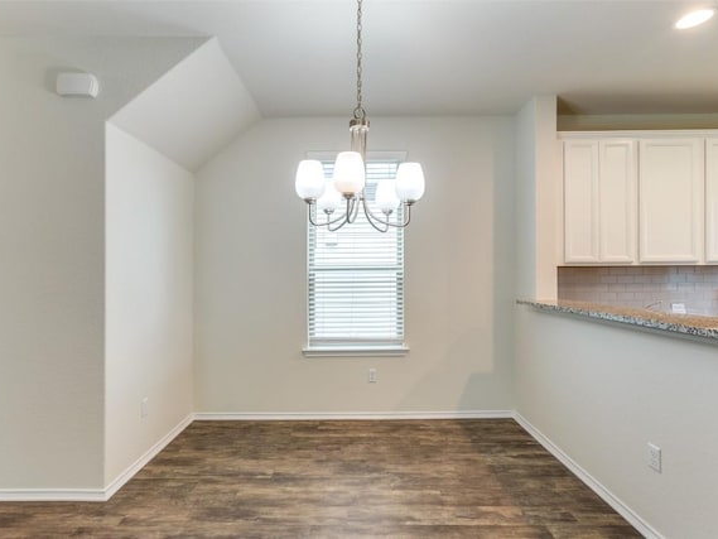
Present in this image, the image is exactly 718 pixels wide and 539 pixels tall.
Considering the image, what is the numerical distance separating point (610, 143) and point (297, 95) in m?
2.55

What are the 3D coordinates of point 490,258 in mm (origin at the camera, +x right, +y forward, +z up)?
(1197, 3514, 104)

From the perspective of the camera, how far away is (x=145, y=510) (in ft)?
6.94

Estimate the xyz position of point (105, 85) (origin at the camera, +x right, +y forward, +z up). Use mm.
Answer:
(-1519, 2246, 1103)

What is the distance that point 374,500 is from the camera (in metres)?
2.22

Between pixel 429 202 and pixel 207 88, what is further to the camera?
pixel 429 202

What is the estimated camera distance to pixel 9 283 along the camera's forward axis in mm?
2212

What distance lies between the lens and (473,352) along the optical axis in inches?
138

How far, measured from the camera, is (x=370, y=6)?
203cm

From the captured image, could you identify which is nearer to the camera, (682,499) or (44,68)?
(682,499)

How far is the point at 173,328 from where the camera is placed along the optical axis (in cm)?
307

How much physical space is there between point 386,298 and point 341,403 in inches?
40.9

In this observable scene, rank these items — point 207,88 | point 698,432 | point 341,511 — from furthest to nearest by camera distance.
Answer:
point 207,88 > point 341,511 > point 698,432

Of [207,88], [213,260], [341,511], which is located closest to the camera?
[341,511]

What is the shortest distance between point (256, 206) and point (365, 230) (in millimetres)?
1016

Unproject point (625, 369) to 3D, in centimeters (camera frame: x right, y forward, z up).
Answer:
(145, 211, -54)

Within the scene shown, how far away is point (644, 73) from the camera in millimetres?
2741

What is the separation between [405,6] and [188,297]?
2.74 meters

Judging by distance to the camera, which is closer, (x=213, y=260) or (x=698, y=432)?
(x=698, y=432)

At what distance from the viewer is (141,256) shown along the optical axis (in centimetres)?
263

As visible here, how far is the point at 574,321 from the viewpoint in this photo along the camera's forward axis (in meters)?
2.56

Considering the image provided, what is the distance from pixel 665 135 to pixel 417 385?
2.91 metres

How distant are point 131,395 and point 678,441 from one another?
304cm
